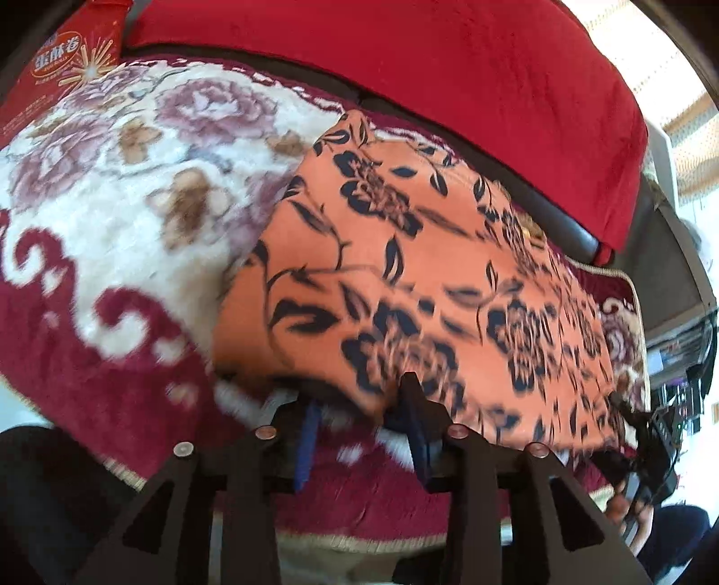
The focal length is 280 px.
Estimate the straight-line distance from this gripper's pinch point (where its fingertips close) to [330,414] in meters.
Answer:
0.027

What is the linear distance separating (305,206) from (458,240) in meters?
0.105

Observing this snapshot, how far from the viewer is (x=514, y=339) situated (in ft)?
0.533

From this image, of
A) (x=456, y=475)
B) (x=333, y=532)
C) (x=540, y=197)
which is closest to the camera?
(x=456, y=475)

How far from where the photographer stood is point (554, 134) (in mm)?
343

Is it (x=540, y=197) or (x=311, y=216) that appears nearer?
(x=311, y=216)

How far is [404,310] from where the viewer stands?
5.49 inches

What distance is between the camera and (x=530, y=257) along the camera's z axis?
241 millimetres

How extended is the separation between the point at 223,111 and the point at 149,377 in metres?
0.238

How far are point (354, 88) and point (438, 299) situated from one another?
36.7 centimetres

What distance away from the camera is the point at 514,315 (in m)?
0.171

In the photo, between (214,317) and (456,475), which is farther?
(214,317)

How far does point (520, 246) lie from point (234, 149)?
27.4cm

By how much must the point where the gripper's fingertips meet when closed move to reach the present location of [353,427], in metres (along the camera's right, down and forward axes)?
(-0.003, 0.028, 0.008)

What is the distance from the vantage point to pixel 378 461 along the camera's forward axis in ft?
0.444

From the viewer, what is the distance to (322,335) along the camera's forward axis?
10.7 cm

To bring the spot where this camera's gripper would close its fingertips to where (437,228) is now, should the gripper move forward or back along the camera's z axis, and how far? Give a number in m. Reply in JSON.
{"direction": "forward", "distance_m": 0.045}

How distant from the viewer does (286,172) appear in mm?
207

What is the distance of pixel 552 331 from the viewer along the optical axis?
0.197m

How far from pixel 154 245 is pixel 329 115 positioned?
24.2 cm

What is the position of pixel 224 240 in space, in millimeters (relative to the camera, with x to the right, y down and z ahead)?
(-88, -45, 161)

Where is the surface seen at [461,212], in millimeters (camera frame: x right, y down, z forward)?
(81, -76, 199)

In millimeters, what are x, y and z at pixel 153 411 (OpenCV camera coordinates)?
(-104, 52, 103)

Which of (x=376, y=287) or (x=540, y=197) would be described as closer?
(x=376, y=287)

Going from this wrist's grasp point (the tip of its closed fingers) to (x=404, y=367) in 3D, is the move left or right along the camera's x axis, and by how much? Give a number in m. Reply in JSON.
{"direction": "right", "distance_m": 0.021}

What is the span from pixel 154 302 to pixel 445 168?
241 millimetres

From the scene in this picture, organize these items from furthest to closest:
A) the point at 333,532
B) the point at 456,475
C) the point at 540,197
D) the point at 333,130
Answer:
the point at 540,197 > the point at 333,130 > the point at 333,532 > the point at 456,475
